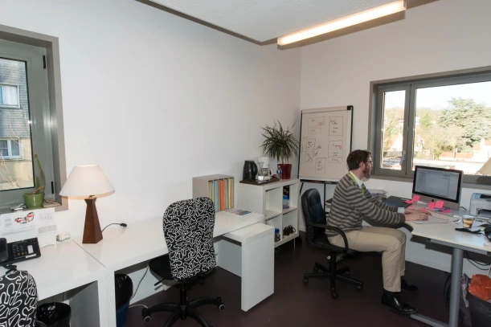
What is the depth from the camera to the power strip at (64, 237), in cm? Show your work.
Opposite edges: (56, 238), (70, 236)
Actual size across the view ≈ 10.8 cm
Size in the image = sqrt((70 - 56)^2 + (238 - 236)^2) = 14 px
Focal length ≈ 290 px
Depth = focal length * actual size / size in the image = 290 * 10.8 / 14 = 223.7 cm
